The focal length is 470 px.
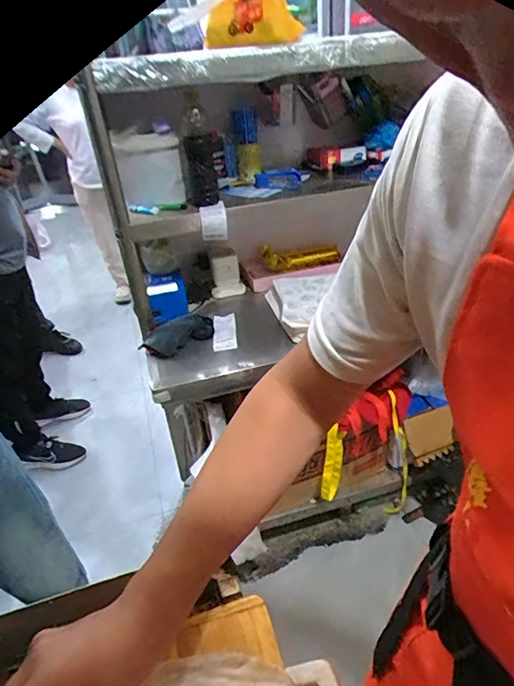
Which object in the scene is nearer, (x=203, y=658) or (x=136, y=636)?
(x=136, y=636)

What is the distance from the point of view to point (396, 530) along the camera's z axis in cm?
154.2

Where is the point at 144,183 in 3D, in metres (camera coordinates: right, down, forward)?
(-0.236, -0.334, 0.989)

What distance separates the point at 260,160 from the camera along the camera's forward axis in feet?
3.96

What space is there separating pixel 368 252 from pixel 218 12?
36.28 inches

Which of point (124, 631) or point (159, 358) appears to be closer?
point (124, 631)

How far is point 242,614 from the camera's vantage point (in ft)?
1.84

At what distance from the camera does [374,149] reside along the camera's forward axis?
4.016 feet

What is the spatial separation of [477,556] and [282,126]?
3.628 ft

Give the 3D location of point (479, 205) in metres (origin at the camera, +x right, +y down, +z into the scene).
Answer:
(0.121, -0.075, 0.256)

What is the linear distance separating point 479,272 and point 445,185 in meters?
0.06

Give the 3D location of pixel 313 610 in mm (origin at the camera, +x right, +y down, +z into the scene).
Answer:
(169, 800, 1379)

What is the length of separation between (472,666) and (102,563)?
4.338 ft

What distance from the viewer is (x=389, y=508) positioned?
157.4 cm

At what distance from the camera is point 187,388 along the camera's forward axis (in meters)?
1.00

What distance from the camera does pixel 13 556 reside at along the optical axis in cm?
85.5

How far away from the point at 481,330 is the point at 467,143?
10.1 centimetres

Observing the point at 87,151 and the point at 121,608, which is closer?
the point at 121,608

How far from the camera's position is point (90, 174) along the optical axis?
2.14 meters

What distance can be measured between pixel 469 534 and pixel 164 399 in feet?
2.41

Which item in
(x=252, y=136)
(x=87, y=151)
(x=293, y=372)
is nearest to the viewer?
(x=293, y=372)

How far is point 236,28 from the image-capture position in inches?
37.50

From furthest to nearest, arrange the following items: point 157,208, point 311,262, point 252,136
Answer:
point 311,262
point 252,136
point 157,208
